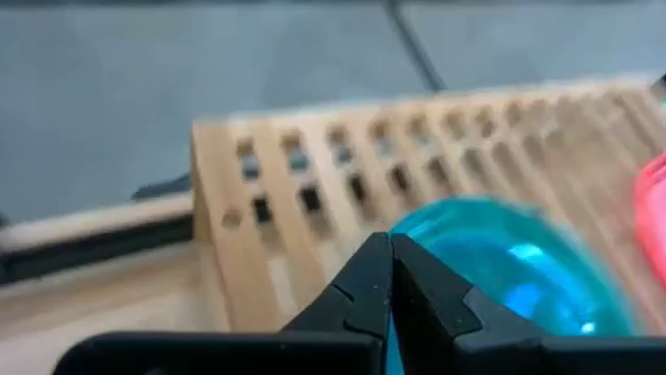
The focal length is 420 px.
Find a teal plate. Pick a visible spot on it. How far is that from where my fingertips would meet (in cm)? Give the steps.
Where the fingertips would meet: at (393, 252), depth ≈ 11.0 cm
Teal plate: at (527, 264), depth ≈ 22.1 cm
Ahead = object depth − fingertip depth = 22.1 − 11.0 = 11.1 cm
Right of the fingertips ≈ 8.2 cm
Down from the fingertips ≈ 2.6 cm
Distance = √(ahead² + right² + down²) = √(11.1² + 8.2² + 2.6²) = 14.0 cm
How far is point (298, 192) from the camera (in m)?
0.21
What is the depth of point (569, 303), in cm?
21.7
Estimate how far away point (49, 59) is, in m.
1.33
